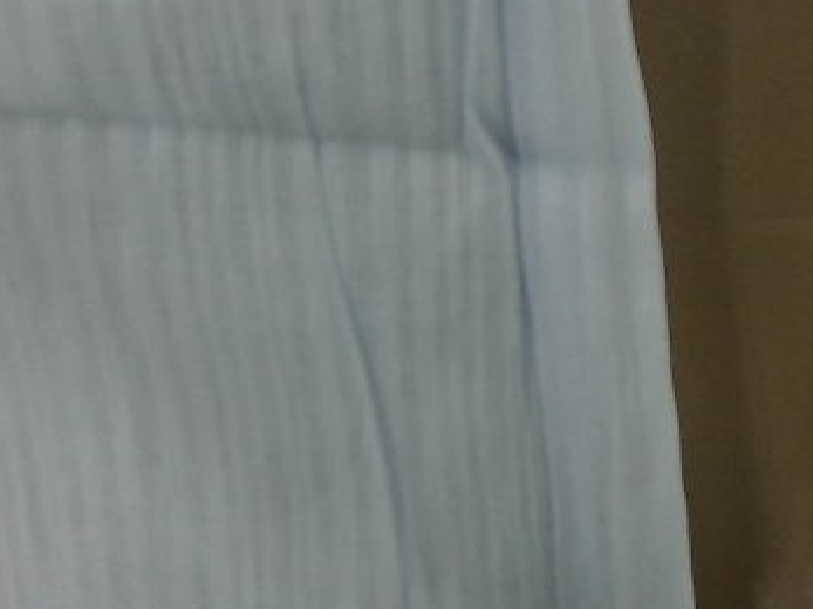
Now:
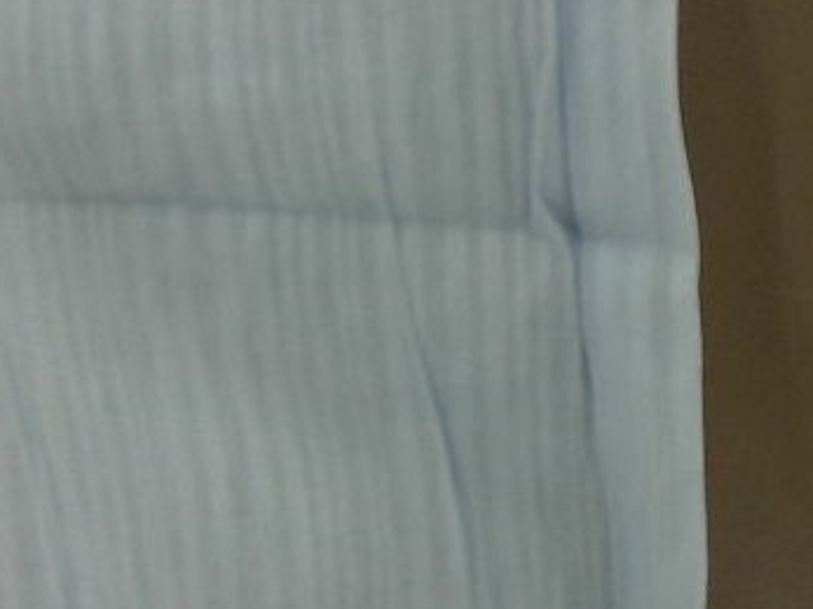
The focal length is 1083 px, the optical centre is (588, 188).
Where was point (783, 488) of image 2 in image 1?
[733, 436]
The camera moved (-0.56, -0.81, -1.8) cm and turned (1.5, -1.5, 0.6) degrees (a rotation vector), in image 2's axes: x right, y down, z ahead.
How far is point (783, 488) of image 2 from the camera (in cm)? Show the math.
Same point in image 1: (733, 436)
Lens distortion: small
Corrected for the turn = (733, 436) rotated by (-1.5, 1.5, -0.6) degrees = (766, 465)
Disparity in y = 465 - 488 = -23 px
Pixels from centre = 465 - 188 = 277 px
Depth = (focal length × move down - pixels from centre × move ahead) / disparity = (1083 × (-0.81) - 277 × (-1.8)) / (-23) = (-877.23 - (-498.6)) / (-23) = -378.63 / (-23) = 16.5 cm
